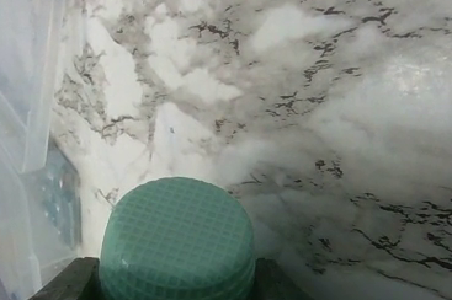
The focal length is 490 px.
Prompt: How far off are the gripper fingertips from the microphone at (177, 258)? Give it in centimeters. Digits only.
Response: 4.1

